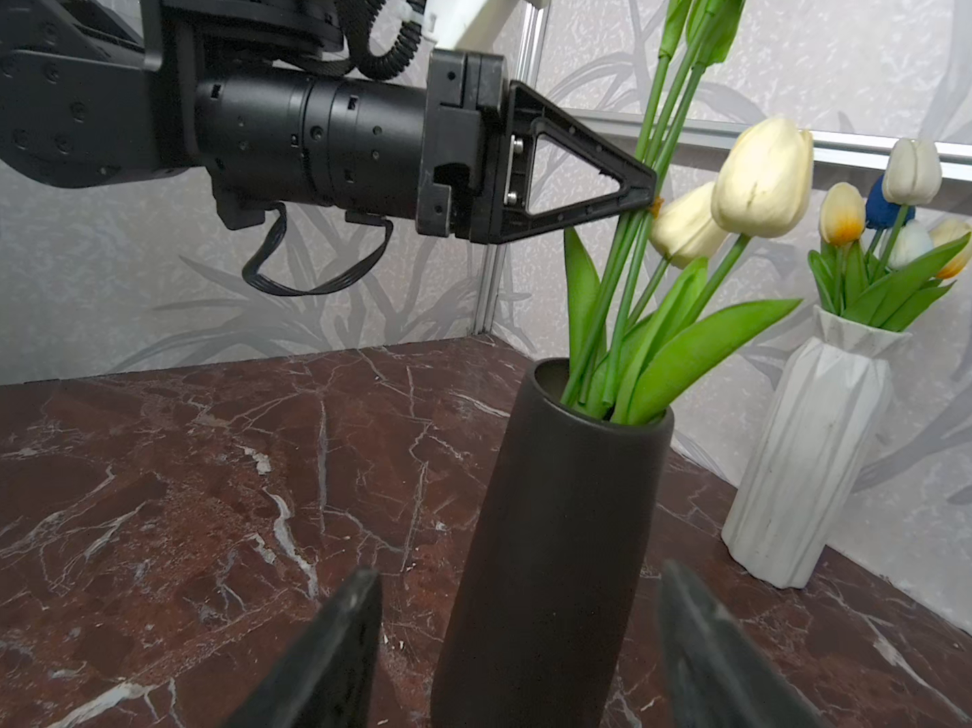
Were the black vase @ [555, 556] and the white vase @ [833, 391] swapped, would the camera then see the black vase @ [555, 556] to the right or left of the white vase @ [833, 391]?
right
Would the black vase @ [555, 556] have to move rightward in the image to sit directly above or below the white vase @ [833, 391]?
yes
